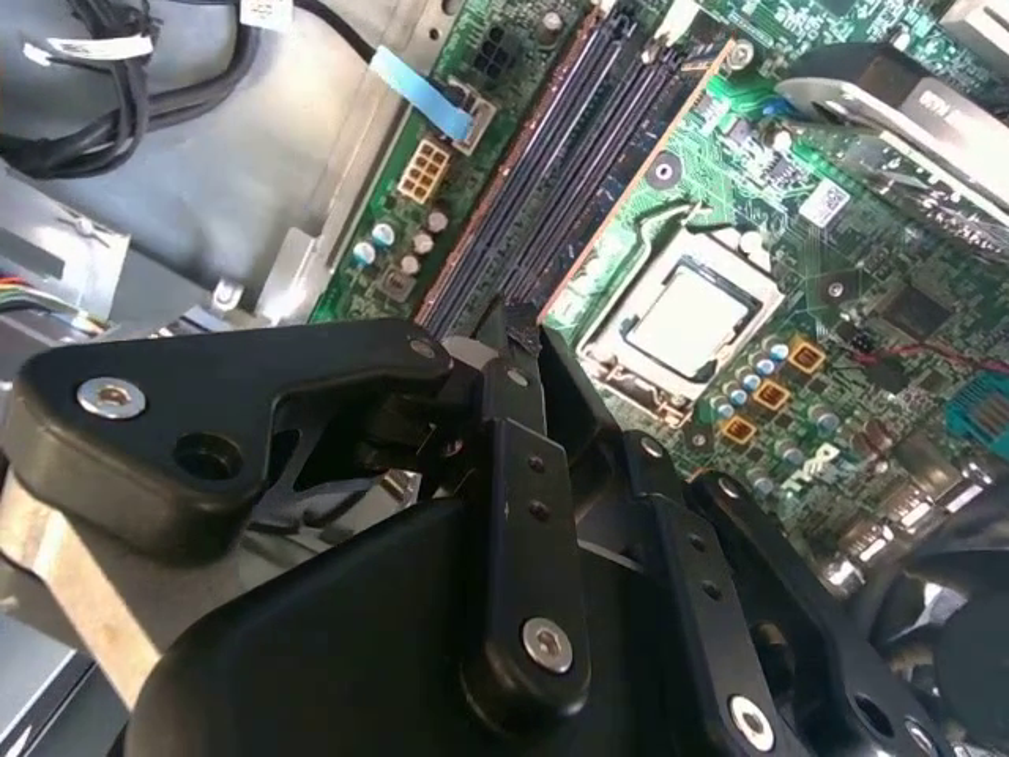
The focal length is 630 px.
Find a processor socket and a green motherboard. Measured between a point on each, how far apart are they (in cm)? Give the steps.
Processor socket: at (696, 300), depth ≈ 22.0 cm
Green motherboard: at (888, 322), depth ≈ 22.3 cm
Offset across the image ≈ 7.1 cm
Depth offset = 22.3 − 22.0 = 0.3 cm
Distance = √(offset across the image² + depth offset²) = √(7.1² + 0.3²) = 7.1 cm
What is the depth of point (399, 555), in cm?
7.4
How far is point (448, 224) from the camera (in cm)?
20.9
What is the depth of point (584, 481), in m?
0.12
